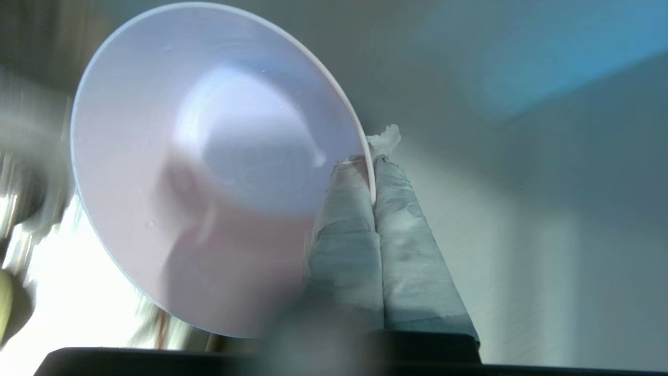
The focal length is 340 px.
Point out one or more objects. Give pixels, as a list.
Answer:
- bowl [208, 172]

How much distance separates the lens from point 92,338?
31.7cm

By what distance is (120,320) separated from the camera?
0.33 meters
